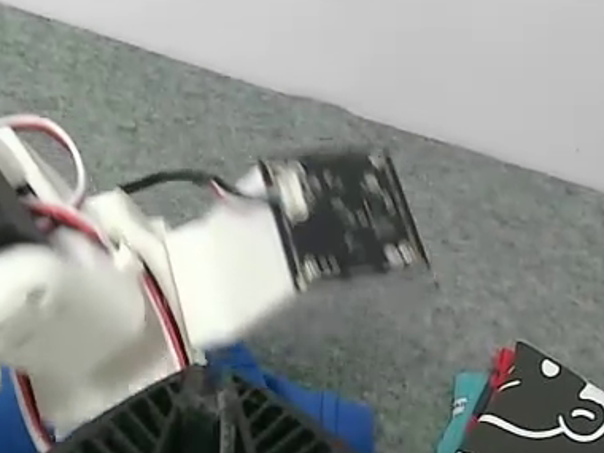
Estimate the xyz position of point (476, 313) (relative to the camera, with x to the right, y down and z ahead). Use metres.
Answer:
(0.115, 0.058, 0.480)

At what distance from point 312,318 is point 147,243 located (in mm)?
239

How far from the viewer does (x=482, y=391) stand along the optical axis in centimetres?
41.5

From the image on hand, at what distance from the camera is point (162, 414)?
11.6cm

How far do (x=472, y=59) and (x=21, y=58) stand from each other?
32.1 centimetres

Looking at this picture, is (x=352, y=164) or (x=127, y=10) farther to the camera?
(x=127, y=10)

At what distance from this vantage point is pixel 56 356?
16.6cm

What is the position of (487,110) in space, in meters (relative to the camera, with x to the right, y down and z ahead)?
(0.144, -0.090, 0.573)

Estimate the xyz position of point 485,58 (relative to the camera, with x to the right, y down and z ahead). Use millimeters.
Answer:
(133, -122, 537)

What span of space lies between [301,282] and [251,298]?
17 millimetres

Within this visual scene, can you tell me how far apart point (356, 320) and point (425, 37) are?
21.7 centimetres

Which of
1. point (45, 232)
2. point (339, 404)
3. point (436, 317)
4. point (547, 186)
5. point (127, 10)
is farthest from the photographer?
point (547, 186)

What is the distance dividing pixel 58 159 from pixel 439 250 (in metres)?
0.26

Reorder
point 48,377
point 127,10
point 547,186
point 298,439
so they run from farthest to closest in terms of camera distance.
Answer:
1. point 547,186
2. point 127,10
3. point 48,377
4. point 298,439

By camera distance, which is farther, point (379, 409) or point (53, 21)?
point (53, 21)

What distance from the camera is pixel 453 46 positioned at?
0.53 metres

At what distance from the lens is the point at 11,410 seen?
331 mm

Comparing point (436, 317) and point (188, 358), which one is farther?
point (436, 317)

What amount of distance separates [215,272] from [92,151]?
0.28m

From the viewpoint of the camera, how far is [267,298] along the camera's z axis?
19.1 cm

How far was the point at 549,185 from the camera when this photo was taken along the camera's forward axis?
0.60 meters

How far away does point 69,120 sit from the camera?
468 mm

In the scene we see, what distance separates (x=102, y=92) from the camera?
495mm
